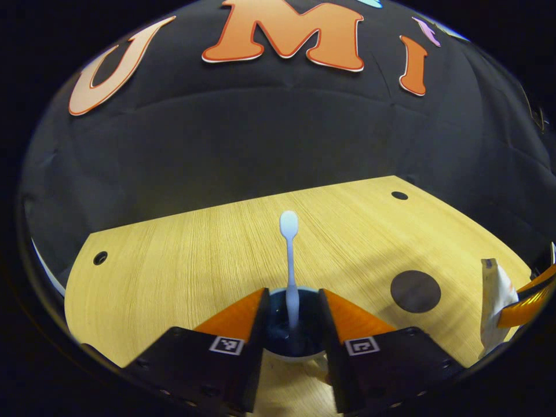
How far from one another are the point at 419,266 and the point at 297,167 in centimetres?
37.9

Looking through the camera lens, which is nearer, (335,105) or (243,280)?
(243,280)

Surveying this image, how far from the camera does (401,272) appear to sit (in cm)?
24.6

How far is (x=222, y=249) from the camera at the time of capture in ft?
1.06

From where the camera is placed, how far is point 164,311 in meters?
0.20

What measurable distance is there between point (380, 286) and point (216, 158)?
419mm

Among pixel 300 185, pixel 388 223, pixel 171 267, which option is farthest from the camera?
pixel 300 185

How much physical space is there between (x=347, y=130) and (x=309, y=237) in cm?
33.3

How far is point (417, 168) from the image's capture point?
0.60 m

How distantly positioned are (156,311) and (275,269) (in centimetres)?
21.4

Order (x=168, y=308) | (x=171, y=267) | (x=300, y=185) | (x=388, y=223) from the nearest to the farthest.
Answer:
1. (x=168, y=308)
2. (x=171, y=267)
3. (x=388, y=223)
4. (x=300, y=185)

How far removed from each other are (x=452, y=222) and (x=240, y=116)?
2.036ft

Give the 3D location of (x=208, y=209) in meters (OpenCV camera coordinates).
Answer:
(-0.175, 0.003, 0.442)

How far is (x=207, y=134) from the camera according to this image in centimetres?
34.2

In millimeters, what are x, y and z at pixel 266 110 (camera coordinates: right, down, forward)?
(-30, -238, 346)

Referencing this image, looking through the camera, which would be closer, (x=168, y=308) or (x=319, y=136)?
(x=168, y=308)

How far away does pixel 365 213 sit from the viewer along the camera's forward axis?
1.329 feet

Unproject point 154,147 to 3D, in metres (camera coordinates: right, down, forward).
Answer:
(-0.267, -0.149, 0.314)

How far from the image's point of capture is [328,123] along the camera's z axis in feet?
1.32

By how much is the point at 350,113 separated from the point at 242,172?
1.078ft

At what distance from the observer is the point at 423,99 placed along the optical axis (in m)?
0.40

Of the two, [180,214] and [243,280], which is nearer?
[243,280]

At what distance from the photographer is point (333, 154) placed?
46.5cm
